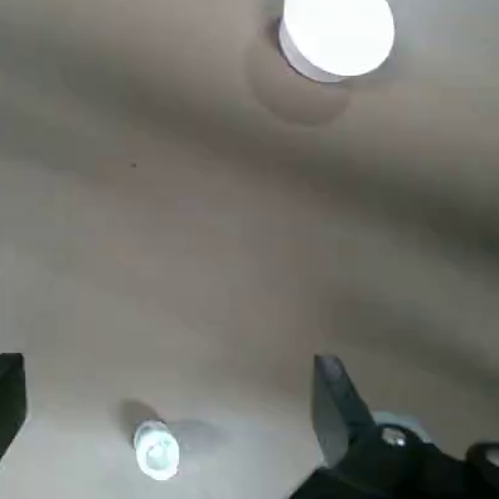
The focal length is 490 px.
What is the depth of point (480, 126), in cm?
55.6
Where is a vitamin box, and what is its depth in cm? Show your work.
Pixel: (156, 449)
Opposite edges: (135, 450), (179, 450)
Apparent size = 179 − 135 = 44 px
Physical size ≈ 3.6 cm
Depth = focal length × physical size ÷ apparent size = 490 × 3.6 ÷ 44 = 40.1 cm
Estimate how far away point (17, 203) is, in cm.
43.3
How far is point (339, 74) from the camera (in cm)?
48.1
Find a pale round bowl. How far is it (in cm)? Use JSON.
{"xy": [335, 24], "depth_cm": 48.9}
